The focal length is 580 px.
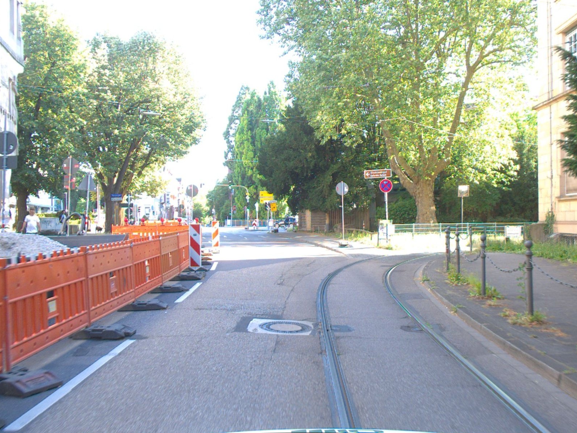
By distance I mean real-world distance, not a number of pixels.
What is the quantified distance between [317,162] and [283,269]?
1087 inches

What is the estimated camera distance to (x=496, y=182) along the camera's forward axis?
4056 cm

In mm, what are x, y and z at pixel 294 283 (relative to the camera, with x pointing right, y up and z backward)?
(145, -1517, -13838)

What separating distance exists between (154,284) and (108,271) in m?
2.91

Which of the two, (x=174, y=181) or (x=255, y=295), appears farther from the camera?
(x=174, y=181)

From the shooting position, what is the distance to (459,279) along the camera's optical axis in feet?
40.5

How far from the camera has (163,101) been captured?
4437 centimetres

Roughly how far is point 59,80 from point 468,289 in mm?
31888

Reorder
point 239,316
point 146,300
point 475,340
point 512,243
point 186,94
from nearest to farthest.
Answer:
point 475,340
point 239,316
point 146,300
point 512,243
point 186,94

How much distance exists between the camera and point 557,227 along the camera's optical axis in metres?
24.2

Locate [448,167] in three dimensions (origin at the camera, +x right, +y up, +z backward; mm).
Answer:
(11641, 3386, -41902)

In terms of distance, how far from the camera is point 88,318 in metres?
7.51

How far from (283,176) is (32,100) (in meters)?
19.2

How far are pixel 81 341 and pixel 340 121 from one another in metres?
34.0

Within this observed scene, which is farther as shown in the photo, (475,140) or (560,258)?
(475,140)

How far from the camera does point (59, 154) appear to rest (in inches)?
1581

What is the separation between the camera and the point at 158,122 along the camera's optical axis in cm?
4732

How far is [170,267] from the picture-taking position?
12.8 m

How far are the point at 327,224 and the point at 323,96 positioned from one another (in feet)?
51.4

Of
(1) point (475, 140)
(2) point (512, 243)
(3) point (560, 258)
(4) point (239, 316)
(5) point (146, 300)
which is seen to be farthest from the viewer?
(1) point (475, 140)

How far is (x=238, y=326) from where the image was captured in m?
8.21

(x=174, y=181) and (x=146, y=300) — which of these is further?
(x=174, y=181)

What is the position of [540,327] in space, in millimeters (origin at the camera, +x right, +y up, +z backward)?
(3285, -1374, -7492)
